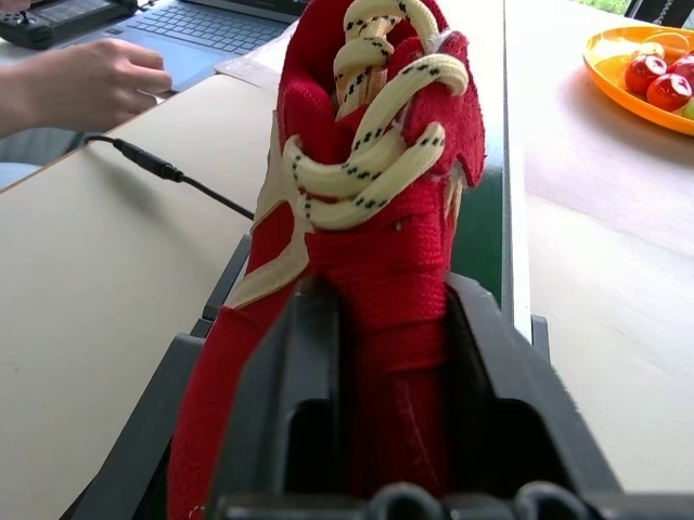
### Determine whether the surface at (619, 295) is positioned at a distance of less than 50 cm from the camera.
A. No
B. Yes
B. Yes

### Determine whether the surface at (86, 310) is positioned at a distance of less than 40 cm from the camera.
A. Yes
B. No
A. Yes

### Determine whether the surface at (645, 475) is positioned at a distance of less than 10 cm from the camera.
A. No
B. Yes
A. No

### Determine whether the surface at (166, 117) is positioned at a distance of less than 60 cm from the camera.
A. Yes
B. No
A. Yes

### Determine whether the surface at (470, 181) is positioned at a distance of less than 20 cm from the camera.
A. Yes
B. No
A. Yes

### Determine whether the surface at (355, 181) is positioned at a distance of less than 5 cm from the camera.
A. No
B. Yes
A. No

